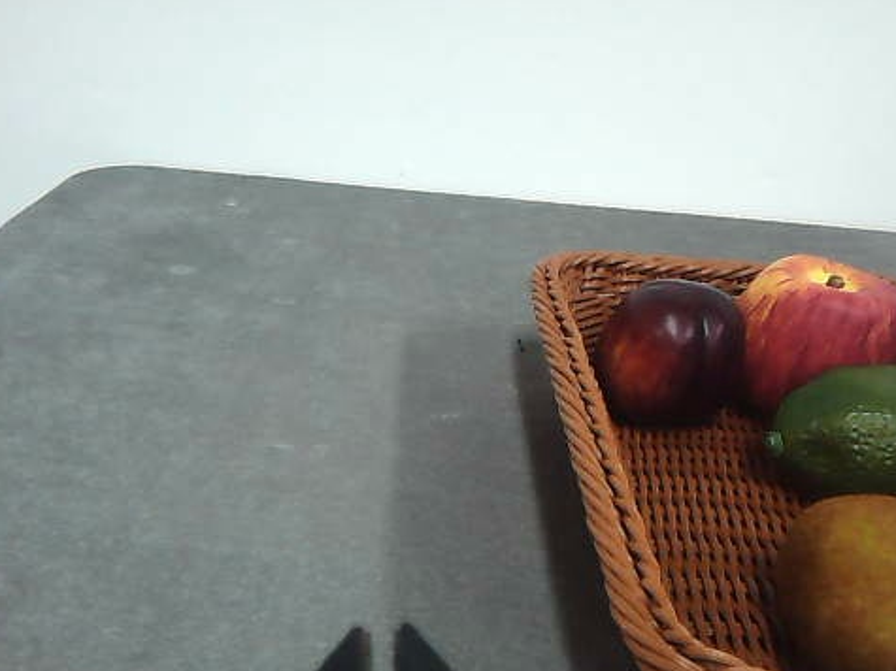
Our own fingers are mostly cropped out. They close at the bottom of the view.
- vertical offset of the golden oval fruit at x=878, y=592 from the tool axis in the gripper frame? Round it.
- down 5 centimetres
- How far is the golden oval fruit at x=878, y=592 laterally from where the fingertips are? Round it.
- right 14 centimetres
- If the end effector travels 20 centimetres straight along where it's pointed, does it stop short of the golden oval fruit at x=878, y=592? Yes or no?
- no
